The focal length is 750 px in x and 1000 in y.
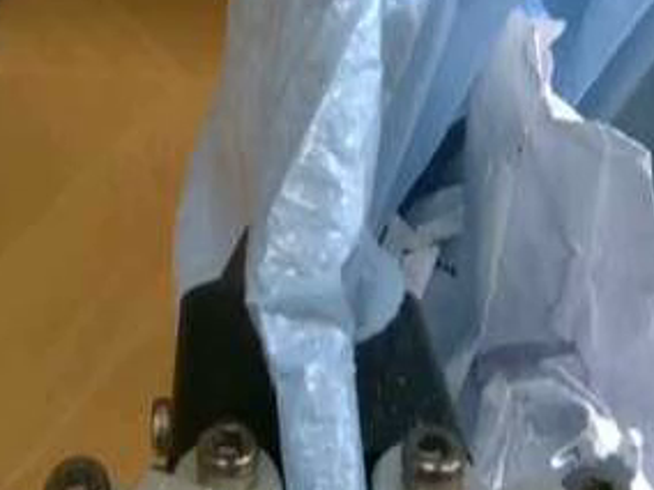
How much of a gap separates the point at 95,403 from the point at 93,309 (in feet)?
0.244

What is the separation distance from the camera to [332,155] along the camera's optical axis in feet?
0.334

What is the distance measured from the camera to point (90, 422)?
678 mm

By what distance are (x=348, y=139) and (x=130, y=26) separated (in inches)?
32.19

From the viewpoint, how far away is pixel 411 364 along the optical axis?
106mm

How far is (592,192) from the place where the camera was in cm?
13.5

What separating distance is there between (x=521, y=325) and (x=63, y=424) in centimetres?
60.3

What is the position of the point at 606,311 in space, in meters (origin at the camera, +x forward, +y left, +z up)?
(0.139, -0.049, -0.009)

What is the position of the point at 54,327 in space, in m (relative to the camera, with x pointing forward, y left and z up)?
(0.703, 0.265, -0.061)

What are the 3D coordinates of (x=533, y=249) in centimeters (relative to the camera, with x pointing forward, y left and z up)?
(14.4, -3.7, -0.1)

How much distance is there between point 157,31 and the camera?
0.867m

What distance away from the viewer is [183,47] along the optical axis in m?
0.865

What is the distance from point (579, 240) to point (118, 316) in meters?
0.640

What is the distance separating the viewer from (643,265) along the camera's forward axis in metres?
0.136

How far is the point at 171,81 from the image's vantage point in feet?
2.763

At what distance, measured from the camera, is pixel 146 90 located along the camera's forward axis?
83.2cm
